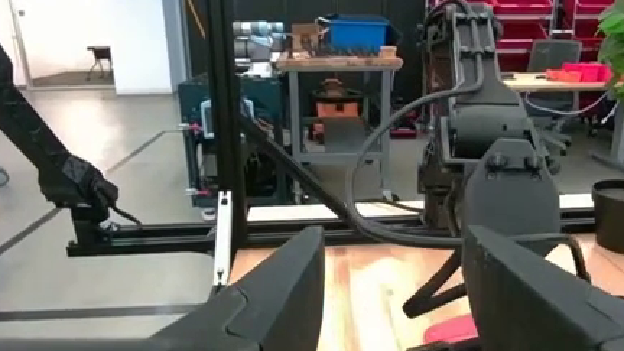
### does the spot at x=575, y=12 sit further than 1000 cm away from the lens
No

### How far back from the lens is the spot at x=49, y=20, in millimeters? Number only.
5402

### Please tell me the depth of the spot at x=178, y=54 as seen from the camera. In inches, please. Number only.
220.6

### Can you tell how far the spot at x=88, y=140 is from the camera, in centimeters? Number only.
444.1

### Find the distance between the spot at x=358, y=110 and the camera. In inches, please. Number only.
153.7

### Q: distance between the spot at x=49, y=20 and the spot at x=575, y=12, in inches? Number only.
217.1

